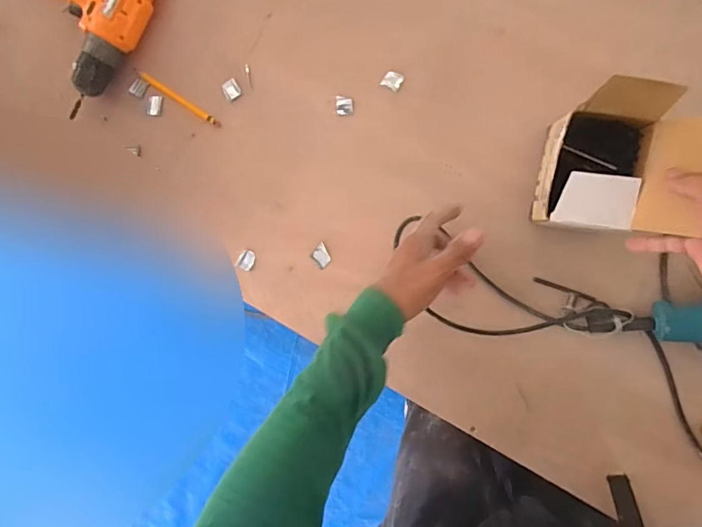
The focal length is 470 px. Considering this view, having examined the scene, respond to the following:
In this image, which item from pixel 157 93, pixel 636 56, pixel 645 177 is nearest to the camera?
pixel 645 177

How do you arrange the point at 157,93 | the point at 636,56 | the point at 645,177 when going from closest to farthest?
the point at 645,177
the point at 636,56
the point at 157,93

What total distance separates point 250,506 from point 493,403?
0.36 metres

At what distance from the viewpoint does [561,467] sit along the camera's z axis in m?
0.61

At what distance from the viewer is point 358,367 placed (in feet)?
1.45

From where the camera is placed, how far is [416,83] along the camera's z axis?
0.59 m

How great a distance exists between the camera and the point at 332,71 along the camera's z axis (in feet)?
1.98

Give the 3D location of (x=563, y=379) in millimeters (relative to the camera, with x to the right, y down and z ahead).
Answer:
(273, 150, 603)

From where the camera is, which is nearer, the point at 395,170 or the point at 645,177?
the point at 645,177

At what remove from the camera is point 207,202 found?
62.3cm

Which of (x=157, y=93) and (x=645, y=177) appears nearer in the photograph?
(x=645, y=177)

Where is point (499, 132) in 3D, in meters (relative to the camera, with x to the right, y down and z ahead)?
(0.184, -0.163, 0.578)

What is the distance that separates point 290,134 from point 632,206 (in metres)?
0.41

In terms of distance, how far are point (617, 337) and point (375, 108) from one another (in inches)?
16.51

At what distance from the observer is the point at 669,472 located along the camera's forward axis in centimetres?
58.3

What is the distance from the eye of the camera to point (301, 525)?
387 millimetres

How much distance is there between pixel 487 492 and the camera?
56.8cm

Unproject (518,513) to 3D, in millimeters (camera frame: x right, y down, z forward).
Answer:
(196, 293, 548)

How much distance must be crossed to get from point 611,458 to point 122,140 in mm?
758

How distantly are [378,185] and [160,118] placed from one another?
1.004 ft

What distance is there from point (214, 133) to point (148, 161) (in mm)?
95

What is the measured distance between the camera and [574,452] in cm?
60.4
